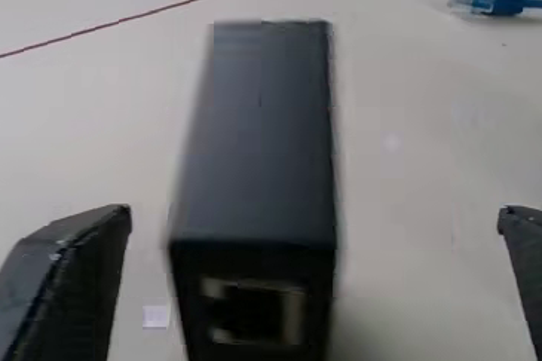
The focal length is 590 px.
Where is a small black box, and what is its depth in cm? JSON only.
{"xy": [259, 150], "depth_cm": 8.5}
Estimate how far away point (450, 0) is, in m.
0.295
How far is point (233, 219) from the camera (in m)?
0.074
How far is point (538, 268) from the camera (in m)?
0.089
